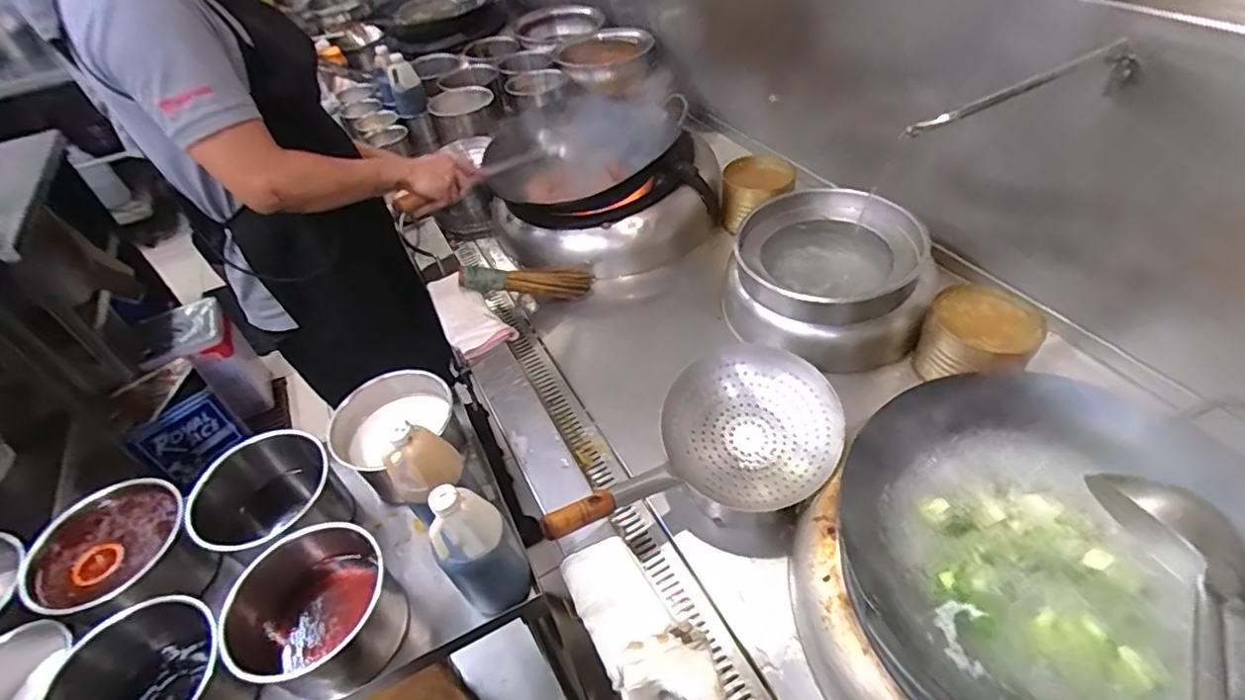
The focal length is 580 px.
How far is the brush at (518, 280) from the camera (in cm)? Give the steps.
Edges: (458, 280), (593, 284)
Real size parallel to the image plane ≈ 28.0 cm
Size in pixels = √((593 - 458)² + (284 - 280)²) = 135 px
Depth = focal length × real size / size in pixels = 580 × 28.0 / 135 = 120.3 cm
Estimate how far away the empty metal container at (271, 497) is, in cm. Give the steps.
Edges: (185, 527), (333, 468)
Real size parallel to the image plane ≈ 22.4 cm
Size in pixels = √((333 - 185)² + (527 - 468)²) = 159 px
Depth = focal length × real size / size in pixels = 580 × 22.4 / 159 = 81.7 cm
